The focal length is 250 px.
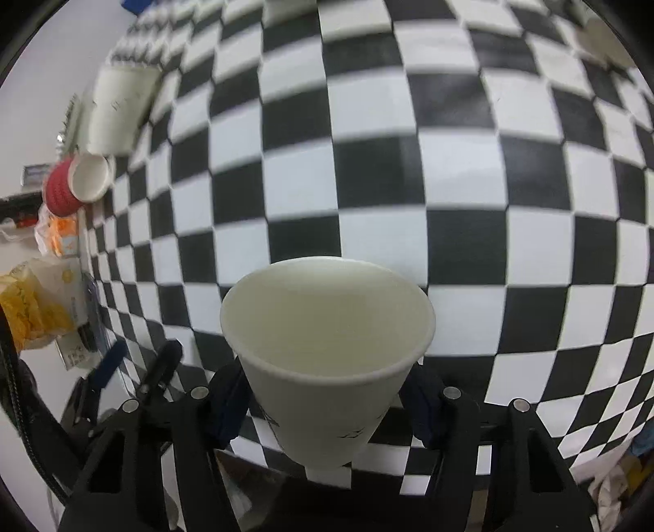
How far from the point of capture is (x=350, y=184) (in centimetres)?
11.8

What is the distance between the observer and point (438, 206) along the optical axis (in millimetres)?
107

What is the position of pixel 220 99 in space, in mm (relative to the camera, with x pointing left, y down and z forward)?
(72, -122, 129)

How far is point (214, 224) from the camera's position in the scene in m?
0.152

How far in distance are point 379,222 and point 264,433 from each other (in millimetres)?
194

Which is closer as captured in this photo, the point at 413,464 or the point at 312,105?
the point at 312,105

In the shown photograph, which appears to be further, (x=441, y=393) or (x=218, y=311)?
(x=218, y=311)

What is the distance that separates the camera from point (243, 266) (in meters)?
0.150

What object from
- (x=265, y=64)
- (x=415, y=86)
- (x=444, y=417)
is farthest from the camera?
(x=265, y=64)

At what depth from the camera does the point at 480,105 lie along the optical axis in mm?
85

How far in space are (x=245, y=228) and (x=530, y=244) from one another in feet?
0.519

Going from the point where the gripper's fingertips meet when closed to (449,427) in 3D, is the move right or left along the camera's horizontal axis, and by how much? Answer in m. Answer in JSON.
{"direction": "right", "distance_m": 0.036}

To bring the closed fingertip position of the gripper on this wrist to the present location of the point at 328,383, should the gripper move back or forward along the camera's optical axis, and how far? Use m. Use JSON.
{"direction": "back", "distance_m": 0.071}

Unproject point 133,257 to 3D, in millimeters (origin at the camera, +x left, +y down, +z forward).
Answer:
(193, -21, 198)

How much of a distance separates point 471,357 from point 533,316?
4.2cm

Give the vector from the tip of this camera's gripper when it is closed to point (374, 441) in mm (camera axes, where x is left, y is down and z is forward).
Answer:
(-33, 80, 21)

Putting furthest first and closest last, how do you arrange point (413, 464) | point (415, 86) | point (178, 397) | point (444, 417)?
point (178, 397)
point (413, 464)
point (415, 86)
point (444, 417)

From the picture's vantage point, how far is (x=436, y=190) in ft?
0.345

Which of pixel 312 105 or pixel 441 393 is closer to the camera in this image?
pixel 441 393

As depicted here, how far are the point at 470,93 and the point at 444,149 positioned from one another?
0.038m

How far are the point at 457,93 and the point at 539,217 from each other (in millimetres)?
73

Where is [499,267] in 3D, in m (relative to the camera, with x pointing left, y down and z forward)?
(-0.084, -0.005, 0.102)

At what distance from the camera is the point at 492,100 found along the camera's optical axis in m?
0.082

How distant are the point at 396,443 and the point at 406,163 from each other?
175 millimetres

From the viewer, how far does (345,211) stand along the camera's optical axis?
122 millimetres

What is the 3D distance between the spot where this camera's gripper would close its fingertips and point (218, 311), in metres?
0.087

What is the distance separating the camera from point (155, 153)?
0.526 feet
